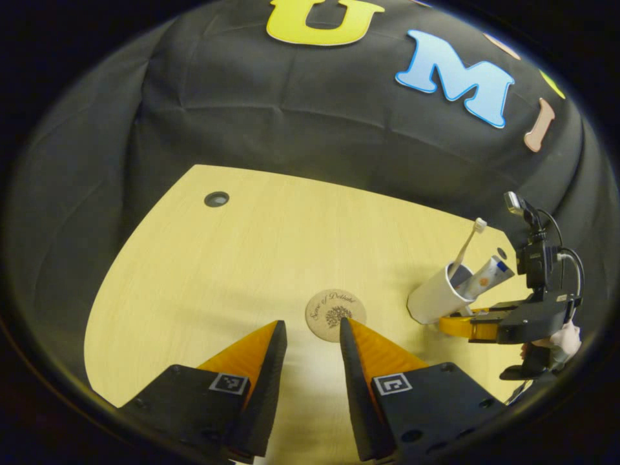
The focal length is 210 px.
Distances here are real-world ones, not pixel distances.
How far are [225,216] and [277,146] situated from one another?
342mm

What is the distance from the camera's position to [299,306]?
0.915ft

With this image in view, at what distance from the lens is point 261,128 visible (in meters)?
0.55

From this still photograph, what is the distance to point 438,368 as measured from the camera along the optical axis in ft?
0.19

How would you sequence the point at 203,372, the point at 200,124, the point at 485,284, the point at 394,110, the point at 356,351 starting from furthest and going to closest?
1. the point at 200,124
2. the point at 394,110
3. the point at 485,284
4. the point at 356,351
5. the point at 203,372

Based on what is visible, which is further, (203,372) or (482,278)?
(482,278)

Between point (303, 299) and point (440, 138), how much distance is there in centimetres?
63.3

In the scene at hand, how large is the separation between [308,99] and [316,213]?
391mm

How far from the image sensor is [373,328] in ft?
0.88

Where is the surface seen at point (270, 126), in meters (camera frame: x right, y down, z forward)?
(-0.124, -0.370, 0.543)

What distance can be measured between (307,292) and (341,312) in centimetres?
6.2

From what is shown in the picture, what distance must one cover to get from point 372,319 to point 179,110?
0.89 meters

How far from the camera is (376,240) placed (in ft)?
1.36

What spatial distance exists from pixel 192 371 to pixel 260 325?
0.19 m

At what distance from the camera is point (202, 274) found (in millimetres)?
285

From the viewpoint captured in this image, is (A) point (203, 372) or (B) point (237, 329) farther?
(B) point (237, 329)

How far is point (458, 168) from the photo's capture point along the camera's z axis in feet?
1.71

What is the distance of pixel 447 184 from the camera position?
573 mm

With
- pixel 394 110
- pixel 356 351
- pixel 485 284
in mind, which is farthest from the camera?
pixel 394 110

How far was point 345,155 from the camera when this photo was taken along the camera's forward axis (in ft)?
1.91

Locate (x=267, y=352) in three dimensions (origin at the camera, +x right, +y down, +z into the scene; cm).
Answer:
(-2.5, 7.8, 9.7)

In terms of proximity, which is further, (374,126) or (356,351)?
(374,126)

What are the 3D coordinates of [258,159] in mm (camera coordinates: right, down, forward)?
(-173, -273, 624)
